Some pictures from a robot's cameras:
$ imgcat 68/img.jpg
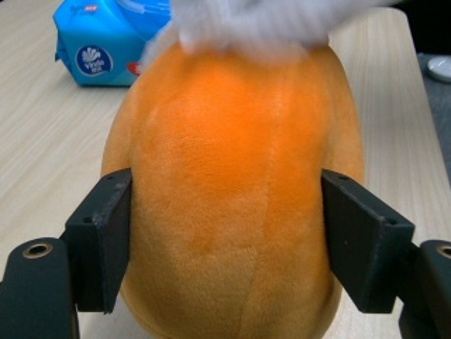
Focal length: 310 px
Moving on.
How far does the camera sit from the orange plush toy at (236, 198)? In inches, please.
3.0 inches.
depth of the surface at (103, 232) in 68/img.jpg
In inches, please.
2.6 inches.
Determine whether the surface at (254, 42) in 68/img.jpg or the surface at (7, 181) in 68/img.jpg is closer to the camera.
The surface at (254, 42) in 68/img.jpg.
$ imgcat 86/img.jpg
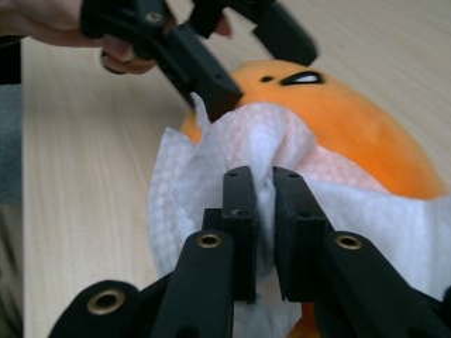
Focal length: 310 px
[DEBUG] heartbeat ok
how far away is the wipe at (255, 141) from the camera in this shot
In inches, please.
4.2 inches.
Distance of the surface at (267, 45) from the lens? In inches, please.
7.3 inches.
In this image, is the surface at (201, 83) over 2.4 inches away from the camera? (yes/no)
Yes.
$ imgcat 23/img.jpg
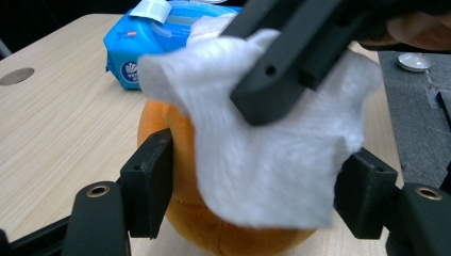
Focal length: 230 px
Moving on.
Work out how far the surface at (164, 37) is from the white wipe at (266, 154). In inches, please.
9.5 inches.
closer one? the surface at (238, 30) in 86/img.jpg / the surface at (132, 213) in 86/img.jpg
The surface at (132, 213) in 86/img.jpg.
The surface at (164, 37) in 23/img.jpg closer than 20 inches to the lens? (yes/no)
Yes.
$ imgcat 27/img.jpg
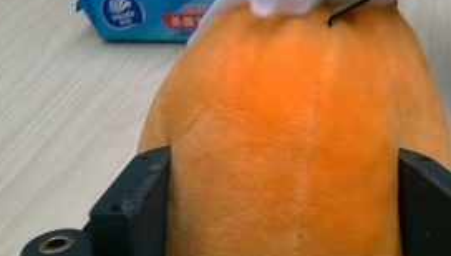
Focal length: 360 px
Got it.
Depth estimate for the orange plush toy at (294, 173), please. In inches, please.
3.1 inches.
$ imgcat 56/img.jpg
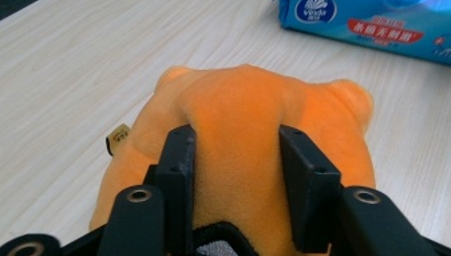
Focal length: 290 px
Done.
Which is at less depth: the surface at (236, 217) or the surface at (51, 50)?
The surface at (236, 217).
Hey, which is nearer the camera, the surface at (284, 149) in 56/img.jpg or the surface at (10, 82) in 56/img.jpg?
The surface at (284, 149) in 56/img.jpg.
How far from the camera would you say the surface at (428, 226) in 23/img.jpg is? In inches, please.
2.5 inches.
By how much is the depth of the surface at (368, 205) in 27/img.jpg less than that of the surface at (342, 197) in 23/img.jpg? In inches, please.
1.0 inches.
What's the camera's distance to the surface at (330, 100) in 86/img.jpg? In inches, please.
5.3 inches.
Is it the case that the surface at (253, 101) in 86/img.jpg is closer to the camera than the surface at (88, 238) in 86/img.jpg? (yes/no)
Yes.
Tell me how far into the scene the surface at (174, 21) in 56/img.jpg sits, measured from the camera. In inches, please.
12.7 inches.
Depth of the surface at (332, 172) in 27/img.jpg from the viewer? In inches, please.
3.1 inches.
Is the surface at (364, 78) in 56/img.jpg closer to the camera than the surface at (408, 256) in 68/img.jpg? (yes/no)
No.
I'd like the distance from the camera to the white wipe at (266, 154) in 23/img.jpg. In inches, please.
2.3 inches.
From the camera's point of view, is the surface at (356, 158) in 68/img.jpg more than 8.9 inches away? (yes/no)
No.
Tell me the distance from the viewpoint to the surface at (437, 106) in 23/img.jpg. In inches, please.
43.7 inches.
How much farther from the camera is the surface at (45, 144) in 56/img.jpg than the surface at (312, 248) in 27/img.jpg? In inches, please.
5.9 inches.
